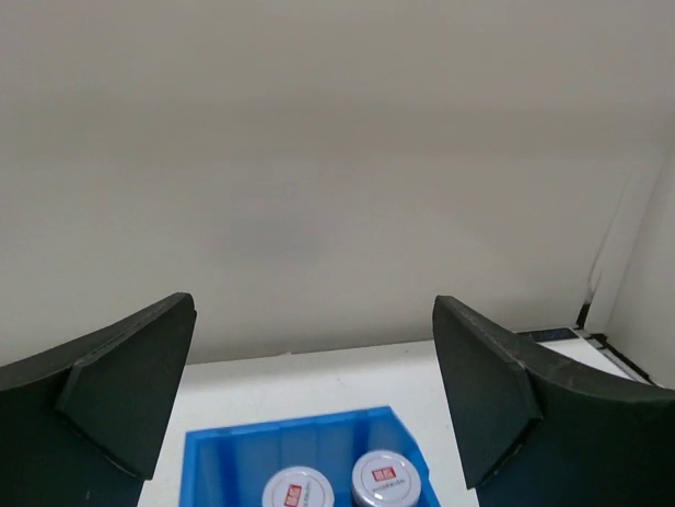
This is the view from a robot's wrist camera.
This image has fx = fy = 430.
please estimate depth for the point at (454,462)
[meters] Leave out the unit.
0.516
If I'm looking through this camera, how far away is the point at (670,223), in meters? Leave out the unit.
0.691
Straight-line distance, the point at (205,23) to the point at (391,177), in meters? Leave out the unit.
0.300
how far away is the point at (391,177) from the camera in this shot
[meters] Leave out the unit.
0.606
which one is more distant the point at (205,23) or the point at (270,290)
point at (270,290)
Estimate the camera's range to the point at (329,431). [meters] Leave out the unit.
0.426
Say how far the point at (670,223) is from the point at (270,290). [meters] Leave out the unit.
0.640
